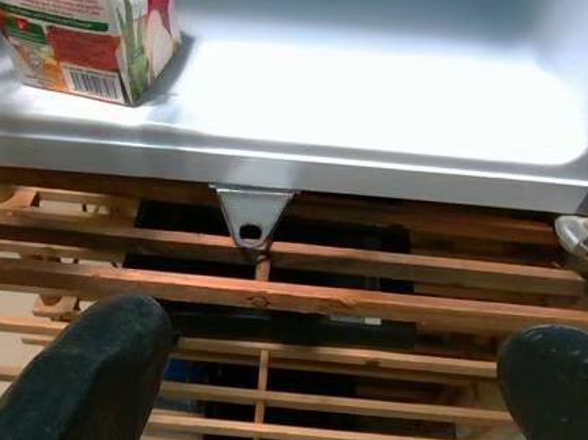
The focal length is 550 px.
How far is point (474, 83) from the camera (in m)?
0.322
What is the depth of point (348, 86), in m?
0.315
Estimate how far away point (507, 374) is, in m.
0.101
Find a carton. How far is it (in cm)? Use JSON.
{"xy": [87, 31], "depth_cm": 25.7}
